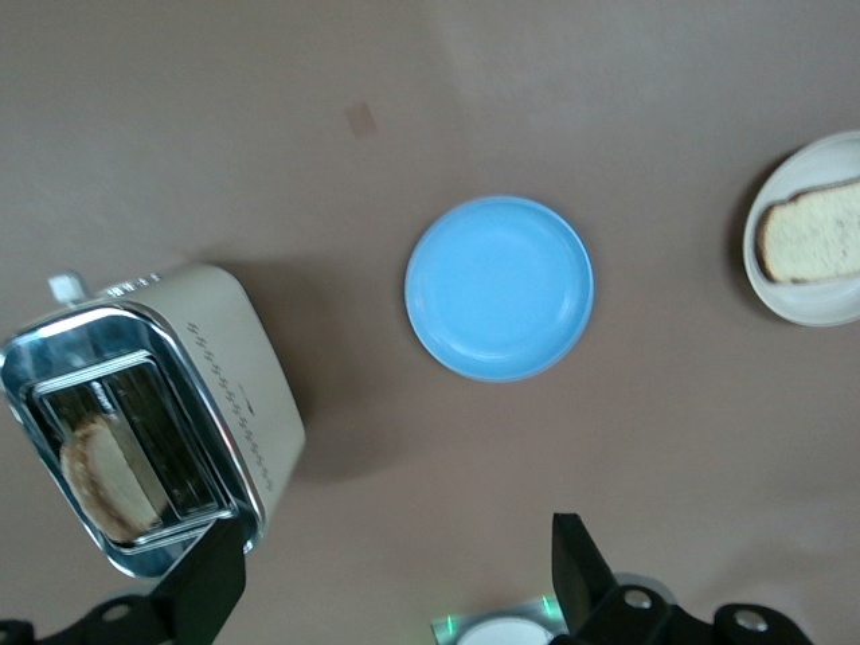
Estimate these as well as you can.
### When packing items in order from the camera's right side to its left side, would the gripper be packed before the toaster?
yes

### Which side edge, right or left, could the toaster reach with the shorter sideways trip?
left

